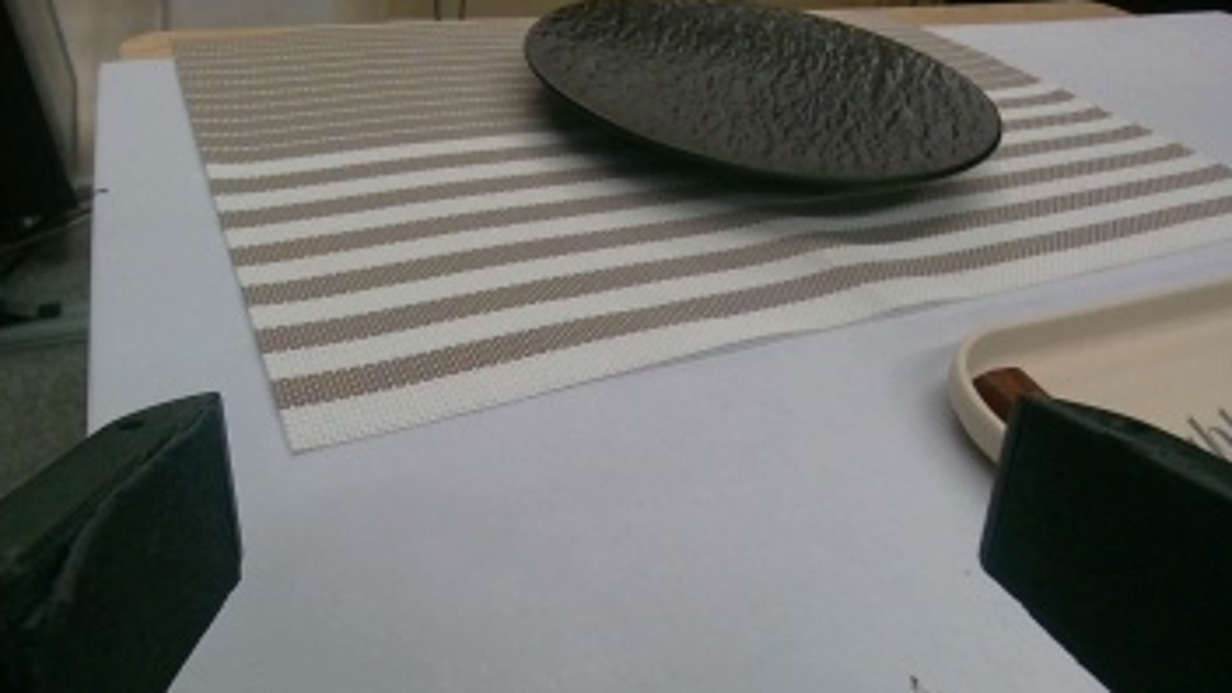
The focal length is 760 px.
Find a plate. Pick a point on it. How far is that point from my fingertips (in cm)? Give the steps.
Where the fingertips would meet: pixel (596, 419), depth ~ 11.2 cm
Plate: pixel (757, 82), depth ~ 36.6 cm
Forward = object depth - fingertip depth = 36.6 - 11.2 = 25.4 cm
Right of the fingertips ~ 10.1 cm
Down from the fingertips ~ -15.9 cm
Straight-line distance = sqrt(forward**2 + right**2 + down**2) = sqrt(25.4**2 + 10.1**2 + (-15.9)**2) = 31.6 cm
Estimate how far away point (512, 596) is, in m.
0.16
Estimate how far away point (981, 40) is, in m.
0.49
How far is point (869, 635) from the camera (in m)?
0.16
